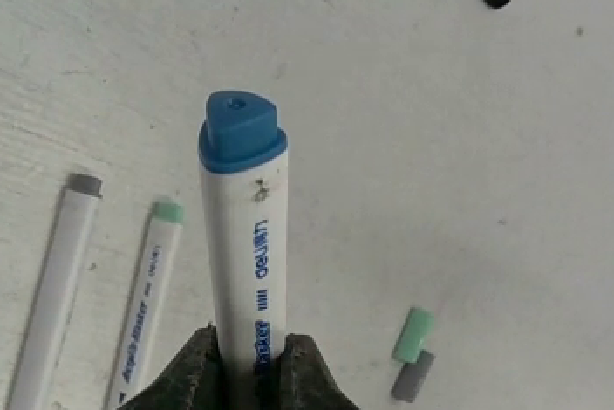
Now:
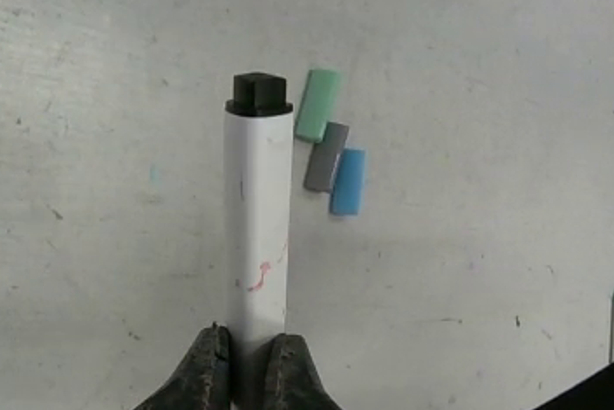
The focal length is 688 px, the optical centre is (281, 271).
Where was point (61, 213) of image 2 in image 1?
hidden
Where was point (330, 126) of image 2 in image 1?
[422, 353]
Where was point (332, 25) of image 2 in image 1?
[432, 276]
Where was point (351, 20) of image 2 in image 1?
[445, 272]
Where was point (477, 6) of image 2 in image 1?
[532, 264]
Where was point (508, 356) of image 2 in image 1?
out of view
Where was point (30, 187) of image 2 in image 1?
hidden
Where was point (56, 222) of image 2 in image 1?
hidden
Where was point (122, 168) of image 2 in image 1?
hidden
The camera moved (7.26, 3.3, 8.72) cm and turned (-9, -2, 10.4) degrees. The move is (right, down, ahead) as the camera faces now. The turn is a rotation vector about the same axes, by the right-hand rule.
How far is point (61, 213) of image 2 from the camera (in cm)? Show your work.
Same point in image 1: hidden, so can't triangulate
Depth ≈ 24.2 cm
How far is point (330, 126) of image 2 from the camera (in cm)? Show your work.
Same point in image 1: (422, 353)
Lens distortion: small
With the camera's turn undone = (422, 353) rotated by (9, 2, -10.4) degrees = (449, 216)
Disparity in x = 449 - 330 = 119 px
Pixels from centre = 449 - 281 = 168 px
Depth = (focal length × move right - pixels from centre × move ahead) / disparity = (688 × 7.26 - 168 × 8.72) / 119 = (4994.88 - 1464.96) / 119 = 3529.92 / 119 = 29.7 cm
